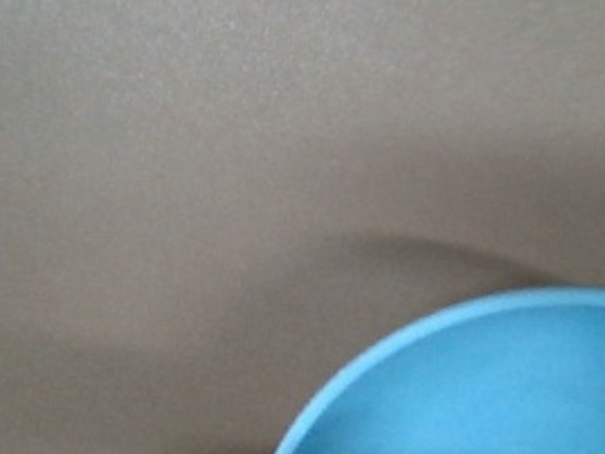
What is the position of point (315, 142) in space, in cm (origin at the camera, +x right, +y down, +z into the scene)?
(0.4, -2.1, 22.5)

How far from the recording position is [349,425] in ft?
0.71

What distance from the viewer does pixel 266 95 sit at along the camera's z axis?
0.741 ft

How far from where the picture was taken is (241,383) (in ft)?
0.78

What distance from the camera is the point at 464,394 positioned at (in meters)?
0.22

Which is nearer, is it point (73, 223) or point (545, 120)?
point (545, 120)

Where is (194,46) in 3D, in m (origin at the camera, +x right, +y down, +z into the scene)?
(-0.027, -0.045, 0.228)

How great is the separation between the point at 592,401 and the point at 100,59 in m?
0.15

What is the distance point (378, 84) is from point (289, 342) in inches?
2.81

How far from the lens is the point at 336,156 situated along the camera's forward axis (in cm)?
22.5

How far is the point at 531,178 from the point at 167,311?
0.10 metres

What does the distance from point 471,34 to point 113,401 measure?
0.14m

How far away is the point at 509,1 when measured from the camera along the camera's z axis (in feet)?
0.69

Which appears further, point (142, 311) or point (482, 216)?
point (142, 311)

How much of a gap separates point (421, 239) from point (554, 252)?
34 mm

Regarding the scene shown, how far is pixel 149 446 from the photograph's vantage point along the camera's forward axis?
24.6 centimetres

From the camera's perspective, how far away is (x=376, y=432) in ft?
0.72

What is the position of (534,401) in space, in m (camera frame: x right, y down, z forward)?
(0.059, 0.044, 0.216)

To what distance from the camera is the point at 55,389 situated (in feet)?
0.82

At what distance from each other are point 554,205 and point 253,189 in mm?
77
